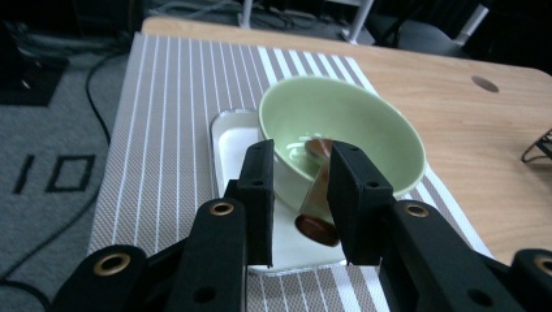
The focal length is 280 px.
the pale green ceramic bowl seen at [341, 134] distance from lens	26 centimeters
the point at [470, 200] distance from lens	28 centimeters
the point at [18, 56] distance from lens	101 centimeters
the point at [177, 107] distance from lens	27 centimeters
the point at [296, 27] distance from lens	193 centimeters
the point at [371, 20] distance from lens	110 centimeters
